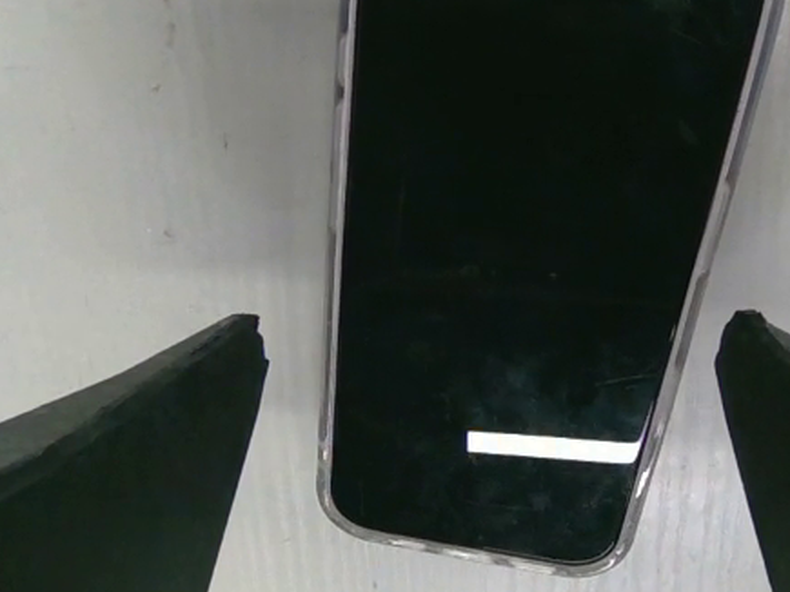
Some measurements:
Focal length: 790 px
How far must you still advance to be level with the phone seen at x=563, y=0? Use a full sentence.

Looking down the gripper's axis, the fingertips are behind the phone by 0.041 m.

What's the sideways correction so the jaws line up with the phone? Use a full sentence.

The side offset from the fingertips to the phone works out to 0.013 m right.

